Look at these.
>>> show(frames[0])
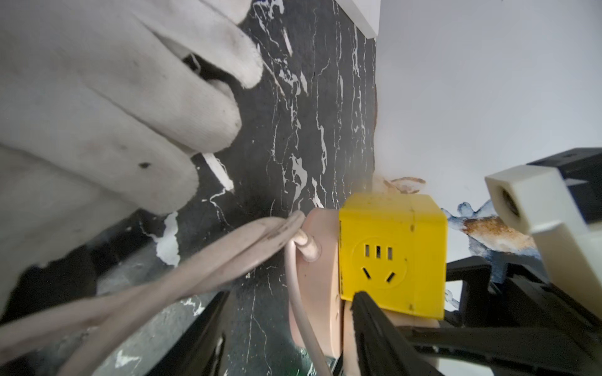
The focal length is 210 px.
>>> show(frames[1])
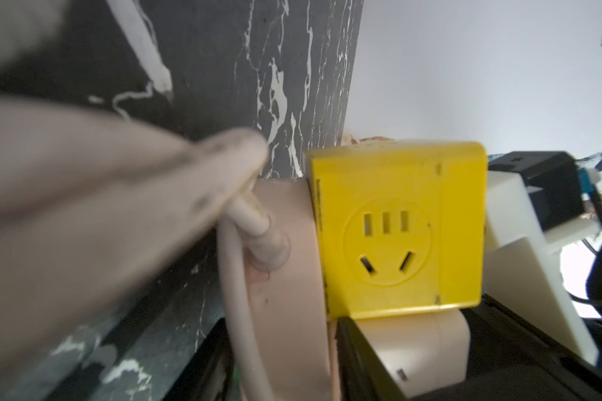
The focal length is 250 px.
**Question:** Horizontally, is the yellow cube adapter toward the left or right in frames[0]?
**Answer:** right

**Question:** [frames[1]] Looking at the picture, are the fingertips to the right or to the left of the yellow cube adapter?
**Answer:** left

